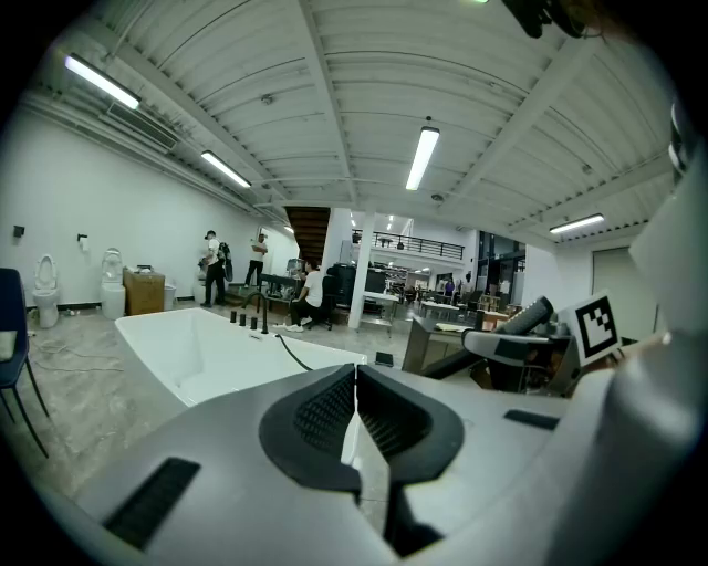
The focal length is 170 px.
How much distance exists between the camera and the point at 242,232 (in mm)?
4353

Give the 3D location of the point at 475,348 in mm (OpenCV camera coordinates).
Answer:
(146, 79, 166)

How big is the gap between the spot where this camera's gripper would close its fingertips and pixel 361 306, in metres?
3.436

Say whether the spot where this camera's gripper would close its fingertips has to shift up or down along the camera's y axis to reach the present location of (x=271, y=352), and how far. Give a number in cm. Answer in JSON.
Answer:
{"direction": "down", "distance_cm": 40.6}

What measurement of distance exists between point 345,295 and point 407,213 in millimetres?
2362

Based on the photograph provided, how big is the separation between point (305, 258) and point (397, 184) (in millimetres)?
4030

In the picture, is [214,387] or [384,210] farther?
[384,210]

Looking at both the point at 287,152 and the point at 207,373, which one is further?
the point at 287,152

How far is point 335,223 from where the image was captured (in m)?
4.149

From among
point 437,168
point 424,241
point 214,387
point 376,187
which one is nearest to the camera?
point 214,387

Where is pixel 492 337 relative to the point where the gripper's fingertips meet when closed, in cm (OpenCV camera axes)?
(15.0, 0.9, 4.2)

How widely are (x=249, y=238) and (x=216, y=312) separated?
274.0 centimetres

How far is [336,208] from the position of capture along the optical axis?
4003 mm

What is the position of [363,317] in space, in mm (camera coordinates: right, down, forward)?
(232, 791, 3721)

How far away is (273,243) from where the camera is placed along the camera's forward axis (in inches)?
221.62

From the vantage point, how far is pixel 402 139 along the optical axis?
5.764 ft

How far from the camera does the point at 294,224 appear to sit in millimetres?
4743

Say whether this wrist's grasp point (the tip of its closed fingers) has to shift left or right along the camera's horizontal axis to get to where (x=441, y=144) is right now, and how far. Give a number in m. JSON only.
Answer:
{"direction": "right", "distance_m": 1.148}

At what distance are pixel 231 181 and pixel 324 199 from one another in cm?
233.4

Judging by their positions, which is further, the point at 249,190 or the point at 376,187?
the point at 249,190

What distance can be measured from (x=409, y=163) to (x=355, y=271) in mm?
2462

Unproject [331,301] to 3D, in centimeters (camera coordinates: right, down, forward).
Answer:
(-41.6, 34.9, 315.1)

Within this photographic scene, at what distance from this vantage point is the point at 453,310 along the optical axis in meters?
3.202

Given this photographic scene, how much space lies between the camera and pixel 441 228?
230.66 inches

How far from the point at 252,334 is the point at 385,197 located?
361.9 cm

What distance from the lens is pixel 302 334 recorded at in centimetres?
267.7

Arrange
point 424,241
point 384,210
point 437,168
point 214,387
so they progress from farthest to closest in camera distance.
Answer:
point 424,241, point 384,210, point 437,168, point 214,387
